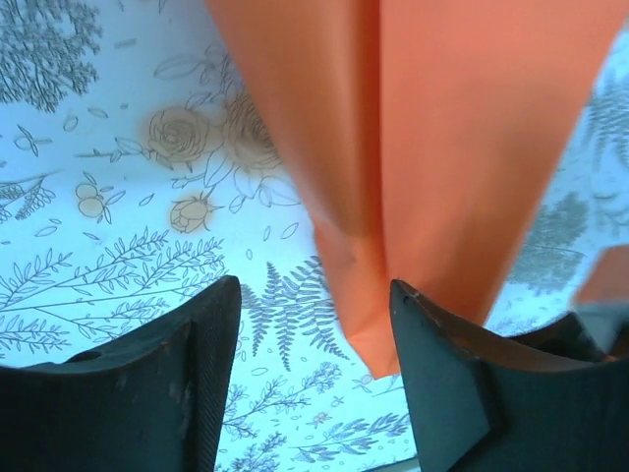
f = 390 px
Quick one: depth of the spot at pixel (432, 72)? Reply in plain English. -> Roughly 0.198 metres from the viewpoint.
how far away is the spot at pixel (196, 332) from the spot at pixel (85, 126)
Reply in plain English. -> Around 0.125 metres, point to point.
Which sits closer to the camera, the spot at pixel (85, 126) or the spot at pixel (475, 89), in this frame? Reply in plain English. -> The spot at pixel (85, 126) is the nearer one.
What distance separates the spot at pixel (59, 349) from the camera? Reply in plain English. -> Somewhere near 0.193 metres.
